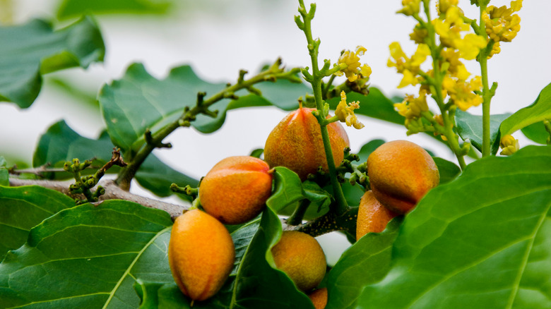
distance camera to the flowering stem near x=484, y=85: 0.22 m.
distance camera to point x=418, y=183: 0.21 m.
distance camera to the ripe fruit cluster near x=395, y=184: 0.21 m.
distance camera to the yellow fruit near x=200, y=254: 0.21 m.
distance camera to point x=410, y=77: 0.20 m.
distance camera to the yellow flower near x=407, y=63: 0.20 m.
